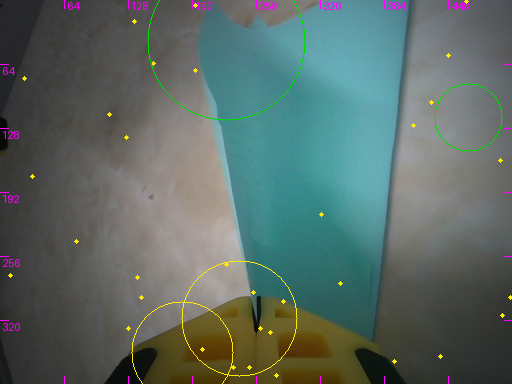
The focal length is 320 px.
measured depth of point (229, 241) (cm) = 13.2
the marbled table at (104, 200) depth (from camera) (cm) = 20.6
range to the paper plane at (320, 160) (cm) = 11.2
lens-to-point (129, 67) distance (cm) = 22.7
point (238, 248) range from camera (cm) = 12.7
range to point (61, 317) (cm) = 20.8
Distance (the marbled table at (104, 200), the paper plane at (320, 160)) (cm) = 15.6
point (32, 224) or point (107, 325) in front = point (107, 325)
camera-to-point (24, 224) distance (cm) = 29.1
